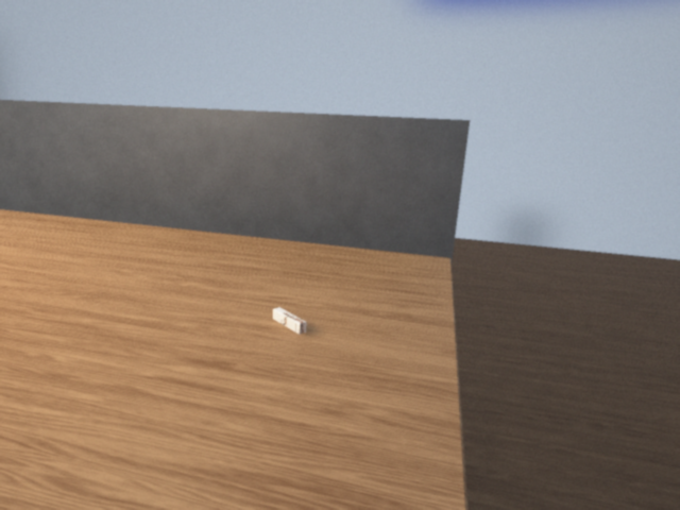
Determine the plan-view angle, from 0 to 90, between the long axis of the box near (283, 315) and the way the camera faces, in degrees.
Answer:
44 deg
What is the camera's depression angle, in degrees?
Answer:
16 deg
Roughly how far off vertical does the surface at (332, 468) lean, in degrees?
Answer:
90 deg
